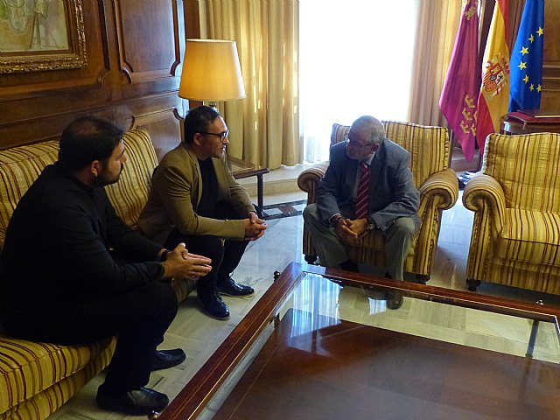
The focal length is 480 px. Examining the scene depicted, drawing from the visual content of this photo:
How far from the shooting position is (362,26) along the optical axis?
4.09 metres

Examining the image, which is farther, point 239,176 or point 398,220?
point 239,176

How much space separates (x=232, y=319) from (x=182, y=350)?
0.31m

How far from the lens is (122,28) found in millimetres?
2672

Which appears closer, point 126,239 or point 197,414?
point 197,414

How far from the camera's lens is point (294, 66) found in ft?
13.5

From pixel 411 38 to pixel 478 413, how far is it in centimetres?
340

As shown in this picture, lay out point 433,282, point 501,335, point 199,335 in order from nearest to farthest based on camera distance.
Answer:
point 501,335
point 199,335
point 433,282

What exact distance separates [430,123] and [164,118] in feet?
7.87

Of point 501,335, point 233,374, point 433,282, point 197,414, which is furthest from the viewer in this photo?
point 433,282

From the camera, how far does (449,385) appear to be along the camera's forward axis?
1531 mm

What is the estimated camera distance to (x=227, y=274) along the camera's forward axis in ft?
8.00

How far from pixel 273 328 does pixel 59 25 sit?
5.73 ft

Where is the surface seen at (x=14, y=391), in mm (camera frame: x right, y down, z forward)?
(-735, 502, 1338)

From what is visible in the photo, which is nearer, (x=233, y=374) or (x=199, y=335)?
(x=233, y=374)

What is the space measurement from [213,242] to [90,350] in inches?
29.1

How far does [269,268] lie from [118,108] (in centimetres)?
125

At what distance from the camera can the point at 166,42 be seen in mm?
3090

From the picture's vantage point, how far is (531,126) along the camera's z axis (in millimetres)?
3316

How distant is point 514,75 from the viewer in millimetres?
3822

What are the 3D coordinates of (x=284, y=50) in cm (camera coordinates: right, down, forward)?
(4, -134, 406)

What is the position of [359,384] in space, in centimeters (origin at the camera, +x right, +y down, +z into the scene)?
(25, 56, 154)

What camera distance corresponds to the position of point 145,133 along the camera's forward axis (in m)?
2.61
